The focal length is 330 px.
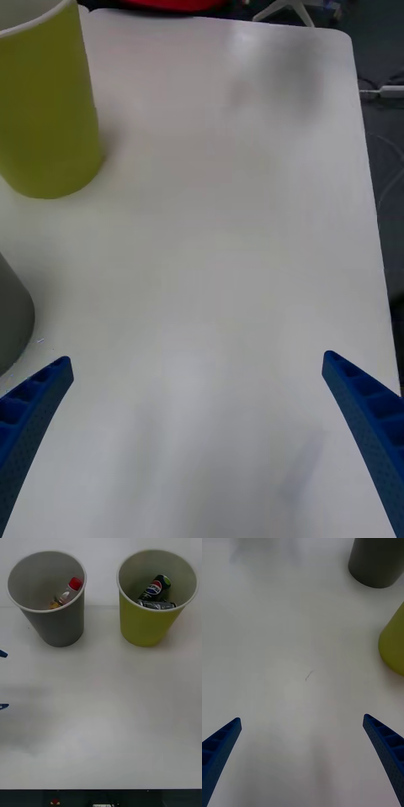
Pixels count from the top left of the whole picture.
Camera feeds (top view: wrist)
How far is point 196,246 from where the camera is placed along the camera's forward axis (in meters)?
0.453

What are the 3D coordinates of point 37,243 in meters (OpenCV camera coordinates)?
(-0.223, -0.038, 0.450)

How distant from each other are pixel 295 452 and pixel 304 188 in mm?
365

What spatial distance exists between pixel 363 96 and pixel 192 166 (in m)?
1.896

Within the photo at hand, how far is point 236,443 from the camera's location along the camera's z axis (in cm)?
33.9

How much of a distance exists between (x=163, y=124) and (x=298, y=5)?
7.406ft

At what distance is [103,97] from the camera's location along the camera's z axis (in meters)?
0.602

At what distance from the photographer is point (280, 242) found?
460 mm

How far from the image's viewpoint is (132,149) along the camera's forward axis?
0.540 metres

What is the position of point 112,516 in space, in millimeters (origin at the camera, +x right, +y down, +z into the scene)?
(-83, 231, 307)

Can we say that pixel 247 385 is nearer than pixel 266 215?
Yes

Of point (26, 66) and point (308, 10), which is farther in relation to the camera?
point (308, 10)

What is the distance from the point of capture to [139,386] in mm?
364

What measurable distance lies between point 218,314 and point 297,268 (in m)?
0.127

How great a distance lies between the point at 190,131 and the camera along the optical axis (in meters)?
0.563

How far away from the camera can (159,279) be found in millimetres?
427

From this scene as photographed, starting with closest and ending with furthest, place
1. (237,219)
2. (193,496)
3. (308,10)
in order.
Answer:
(193,496) → (237,219) → (308,10)
